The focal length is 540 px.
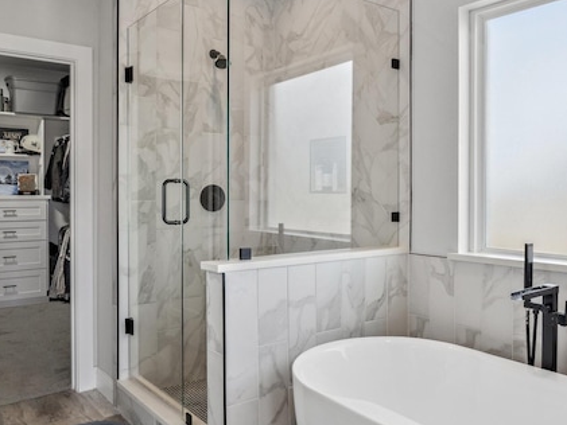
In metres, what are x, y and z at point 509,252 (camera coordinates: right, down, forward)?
(0.97, 0.17, 2.24)

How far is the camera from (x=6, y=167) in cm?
584

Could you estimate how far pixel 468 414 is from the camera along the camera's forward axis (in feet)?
6.44

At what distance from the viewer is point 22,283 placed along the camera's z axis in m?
5.76

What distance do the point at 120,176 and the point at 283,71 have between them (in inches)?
50.9

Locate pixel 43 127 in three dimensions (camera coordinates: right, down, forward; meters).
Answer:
(-2.52, -0.91, 5.91)

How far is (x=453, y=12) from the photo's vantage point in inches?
92.5

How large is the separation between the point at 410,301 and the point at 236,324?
0.96 m

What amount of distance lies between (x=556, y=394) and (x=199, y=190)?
166 cm

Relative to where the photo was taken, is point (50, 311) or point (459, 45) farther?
point (50, 311)

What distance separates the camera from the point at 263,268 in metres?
2.12

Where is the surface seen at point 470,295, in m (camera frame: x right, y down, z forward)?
(0.82, 0.36, 2.29)

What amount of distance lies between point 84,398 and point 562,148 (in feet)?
9.66

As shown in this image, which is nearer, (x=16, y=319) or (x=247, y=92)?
(x=247, y=92)

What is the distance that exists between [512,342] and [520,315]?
0.38 ft

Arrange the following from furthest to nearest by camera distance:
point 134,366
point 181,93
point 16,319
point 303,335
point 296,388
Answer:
1. point 16,319
2. point 134,366
3. point 181,93
4. point 303,335
5. point 296,388

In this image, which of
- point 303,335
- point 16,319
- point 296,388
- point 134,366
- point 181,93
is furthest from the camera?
point 16,319

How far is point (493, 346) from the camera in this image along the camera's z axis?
2.19 m

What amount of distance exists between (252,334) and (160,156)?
1200 millimetres

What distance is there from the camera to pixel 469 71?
2359mm

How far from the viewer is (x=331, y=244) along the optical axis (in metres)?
2.48

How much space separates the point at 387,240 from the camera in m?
2.65

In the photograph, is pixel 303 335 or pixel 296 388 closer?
pixel 296 388
